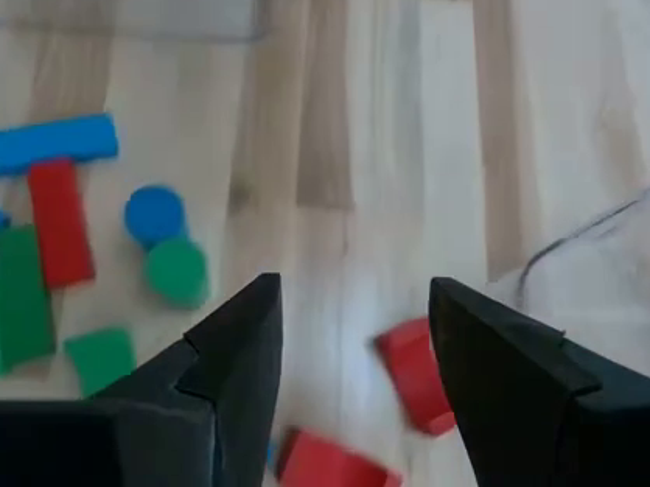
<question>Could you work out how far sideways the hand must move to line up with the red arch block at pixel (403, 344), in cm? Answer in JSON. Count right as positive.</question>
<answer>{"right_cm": 3.8}</answer>
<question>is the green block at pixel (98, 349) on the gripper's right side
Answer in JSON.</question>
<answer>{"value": false}</answer>
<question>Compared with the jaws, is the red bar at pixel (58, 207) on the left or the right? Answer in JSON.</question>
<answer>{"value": "left"}</answer>
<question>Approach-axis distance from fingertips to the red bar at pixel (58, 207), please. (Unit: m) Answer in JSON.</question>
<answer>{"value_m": 0.176}</answer>
